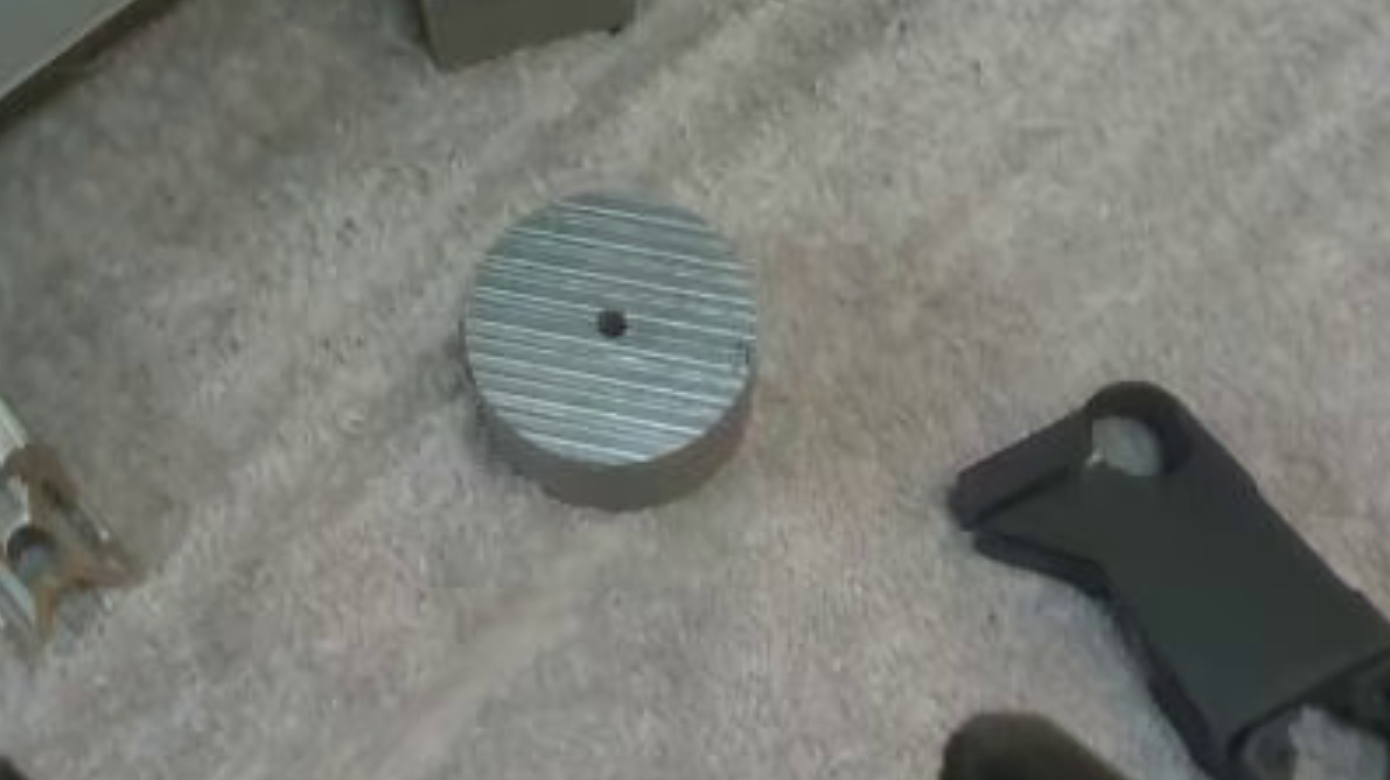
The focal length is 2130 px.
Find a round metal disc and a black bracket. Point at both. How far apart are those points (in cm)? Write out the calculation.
Round metal disc: at (610, 316), depth ≈ 35.8 cm
Black bracket: at (1122, 501), depth ≈ 35.3 cm
Offset across the image ≈ 8.9 cm
Depth offset = 35.8 - 35.3 = 0.5 cm
Straight-line distance = sqrt(offset across the image^2 + depth offset^2) = sqrt(8.9^2 + 0.5^2) = 8.9 cm
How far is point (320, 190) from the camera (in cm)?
40.3
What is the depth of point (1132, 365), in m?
0.373
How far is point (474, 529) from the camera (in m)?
0.375
